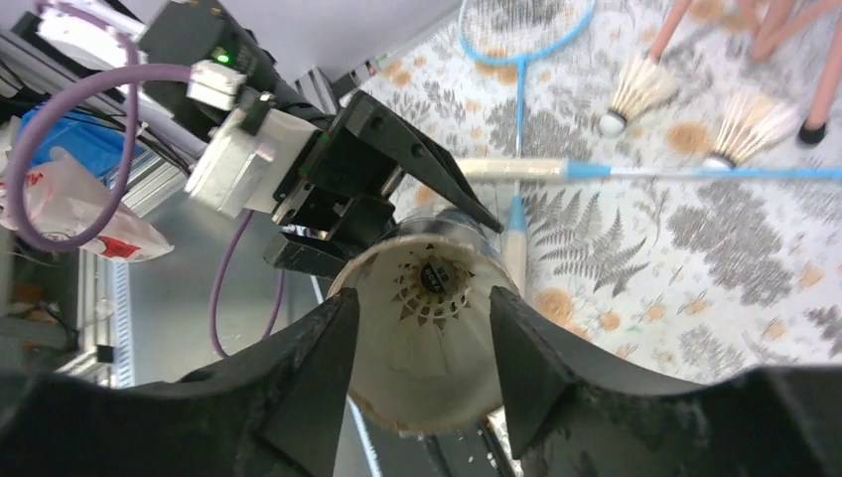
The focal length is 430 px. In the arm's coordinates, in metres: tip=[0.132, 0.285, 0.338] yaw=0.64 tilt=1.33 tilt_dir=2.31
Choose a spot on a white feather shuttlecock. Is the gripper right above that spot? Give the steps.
White feather shuttlecock: pixel (762, 118)
Spot straight below the gripper: (451, 317)
Offset right in the image ≈ 0.226 m
Offset up in the image ≈ 0.225 m
Image right, in the arm's axes = (cos(yaw), sin(yaw)) = (cos(0.64), sin(0.64)) = (0.802, 0.597)
Image up, in the arm's axes = (-sin(yaw), cos(yaw)) = (-0.597, 0.802)
Move = offset right × image right + offset up × image up = 0.226 × (0.802, 0.597) + 0.225 × (-0.597, 0.802) = (0.047, 0.315) m
New position = tip + move = (0.132, 0.285) + (0.047, 0.315) = (0.179, 0.600) m
Length of the move = √(0.047² + 0.315²) = 0.318 m
Lined up (within 0.02 m)? 0.318 ≥ 0.02, so no
